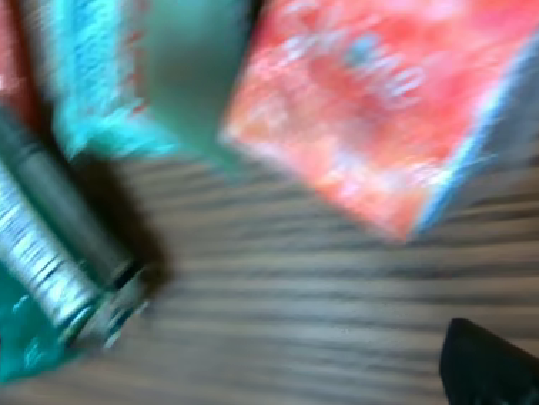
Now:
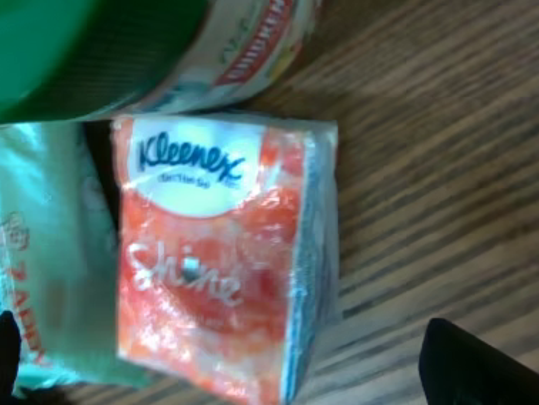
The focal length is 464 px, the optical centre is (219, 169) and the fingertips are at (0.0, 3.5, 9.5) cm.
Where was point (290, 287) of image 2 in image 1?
[492, 97]
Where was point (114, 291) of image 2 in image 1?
[243, 58]
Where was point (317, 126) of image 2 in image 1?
out of view
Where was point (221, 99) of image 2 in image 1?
out of view
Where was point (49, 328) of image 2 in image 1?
[157, 78]
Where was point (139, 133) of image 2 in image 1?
out of view
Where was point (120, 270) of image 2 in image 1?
[263, 32]
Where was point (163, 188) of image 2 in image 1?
out of view
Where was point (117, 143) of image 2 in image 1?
out of view
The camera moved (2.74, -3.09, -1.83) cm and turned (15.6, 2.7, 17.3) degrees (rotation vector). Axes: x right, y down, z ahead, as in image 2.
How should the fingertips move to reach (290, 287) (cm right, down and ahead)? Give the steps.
Same point in image 1: (492, 97)
Lens distortion: small
With the camera's turn undone = (492, 97) rotated by (-15.6, -2.7, -17.3) degrees = (443, 151)
Disparity in x = 443 − 290 = 153 px
Pixels from centre = 443 − 219 = 224 px
Depth = (focal length × move right − pixels from centre × move ahead) ÷ disparity = (464 × 2.74 − 224 × (-1.83)) ÷ 153 = (1271.36 − (-409.92)) ÷ 153 = 1681.28 ÷ 153 = 11.0 cm
Right of the camera = (x − centre x) × depth ÷ focal length = (290 − 219) × 11.0 ÷ 464 = 1.7 cm
Down from the camera = (y − centre y) × depth ÷ focal length = (287 − 169) × 11.0 ÷ 464 = 2.8 cm
From the fingertips = (right, down, depth) − fingertips = (1.7, 2.8, 11.0) − (0.0, 3.5, 9.5) = (1.7, -0.7, 1.5) cm
If I closed now, would that point be between the fingertips? no
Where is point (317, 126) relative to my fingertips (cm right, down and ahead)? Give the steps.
Same point in image 1: out of view, so can't triangulate
Depth ≈ 11.3 cm
Right of the camera = (x − centre x) × depth ÷ focal length = (317 − 219) × 11.3 ÷ 464 = 2.4 cm
Down from the camera = (y − centre y) × depth ÷ focal length = (126 − 169) × 11.3 ÷ 464 = -1.0 cm
From the fingertips = (right, down, depth) − fingertips = (2.4, -1.0, 11.3) − (0.0, 3.5, 9.5) = (2.4, -4.5, 1.8) cm
If I closed now, would that point be between the fingertips? no
